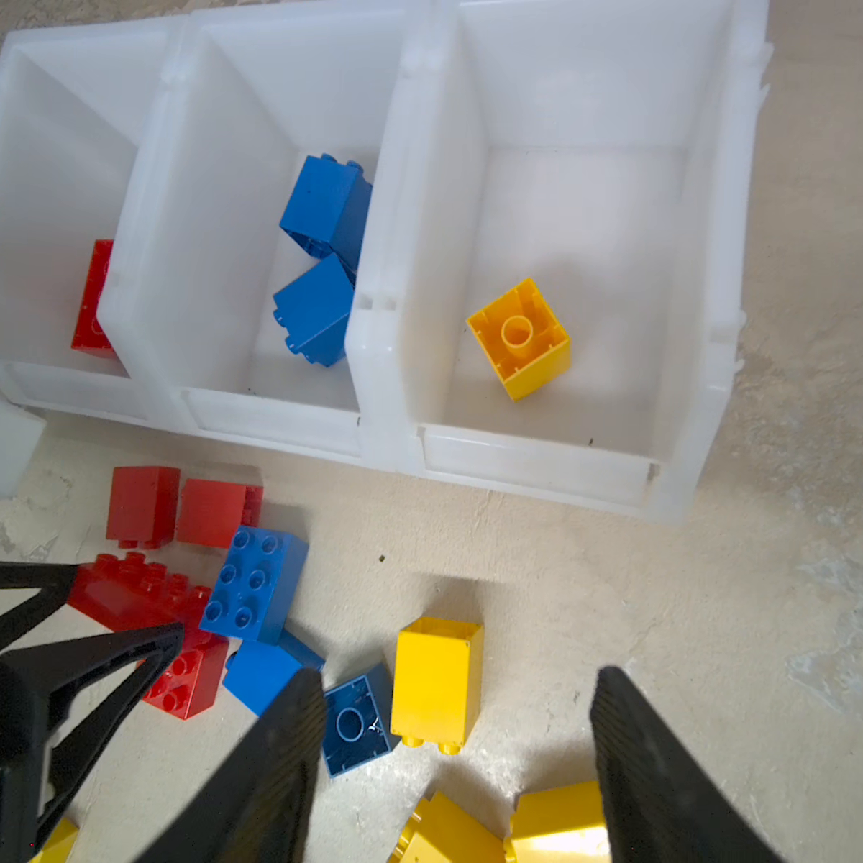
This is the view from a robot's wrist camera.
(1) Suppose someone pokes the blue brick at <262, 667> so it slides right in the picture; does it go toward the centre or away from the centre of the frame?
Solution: toward the centre
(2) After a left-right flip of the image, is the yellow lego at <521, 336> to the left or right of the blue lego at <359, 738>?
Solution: left
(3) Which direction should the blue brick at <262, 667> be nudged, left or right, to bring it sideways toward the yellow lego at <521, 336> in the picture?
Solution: right
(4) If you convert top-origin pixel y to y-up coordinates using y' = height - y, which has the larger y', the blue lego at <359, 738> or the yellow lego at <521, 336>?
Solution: the yellow lego
